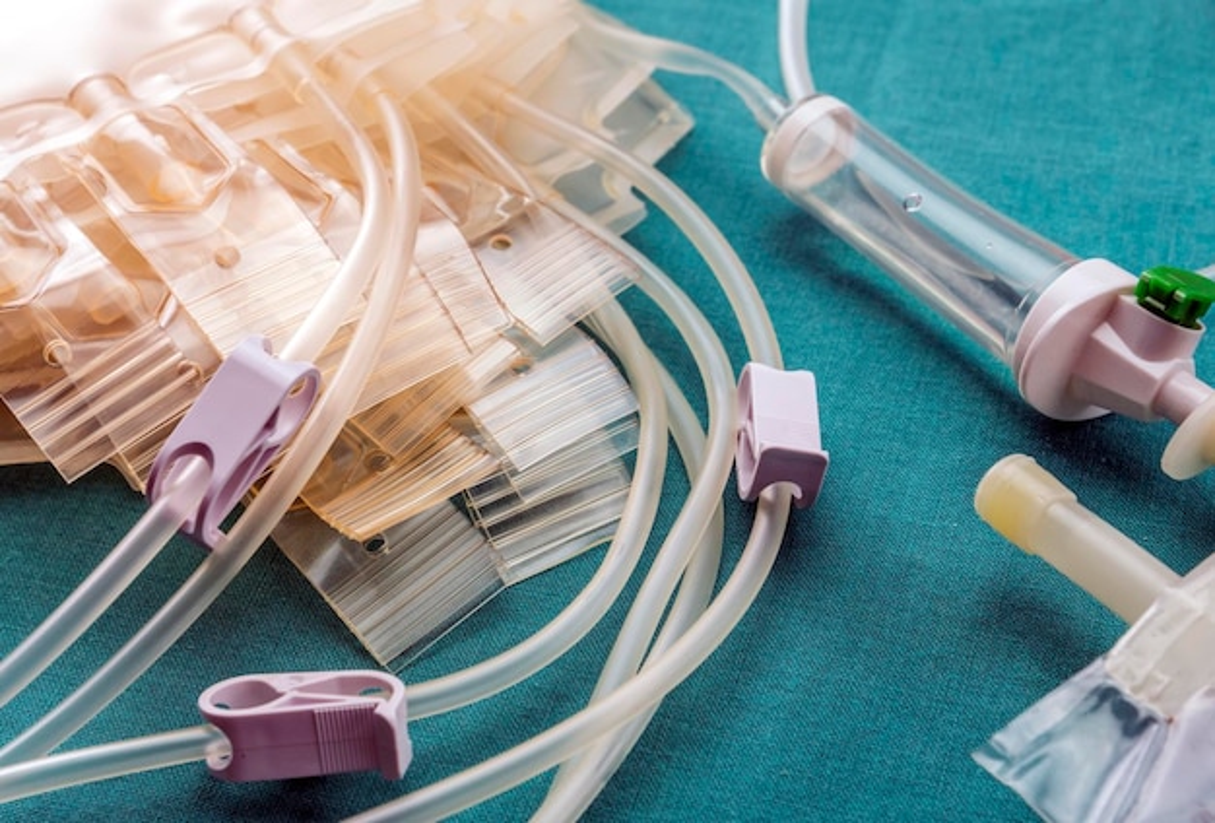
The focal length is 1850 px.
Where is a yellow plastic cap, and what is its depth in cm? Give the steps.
Position in the image: (1017, 497)
Endpoints: (990, 525), (1045, 470)
Apparent span = √((1045 - 990)² + (525 - 470)²) = 78 px
Actual span ≈ 1.3 cm
Distance from the camera = focal length · actual span / apparent span = 1850 · 1.3 / 78 = 30.8 cm
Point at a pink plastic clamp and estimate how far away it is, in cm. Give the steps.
Position in the image: (309, 724)
Endpoints: (212, 724), (404, 724)
Apparent span = 404 - 212 = 192 px
Actual span ≈ 2.9 cm
Distance from the camera = focal length · actual span / apparent span = 1850 · 2.9 / 192 = 27.9 cm
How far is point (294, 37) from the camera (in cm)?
36.6
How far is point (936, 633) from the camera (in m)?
0.31
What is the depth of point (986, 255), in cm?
34.2
